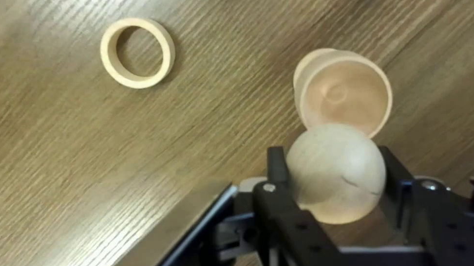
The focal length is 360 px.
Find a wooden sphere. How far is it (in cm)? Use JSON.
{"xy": [336, 172], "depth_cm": 13.9}
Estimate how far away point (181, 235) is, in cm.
9.8
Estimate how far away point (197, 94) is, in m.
0.234
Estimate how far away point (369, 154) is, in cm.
14.3
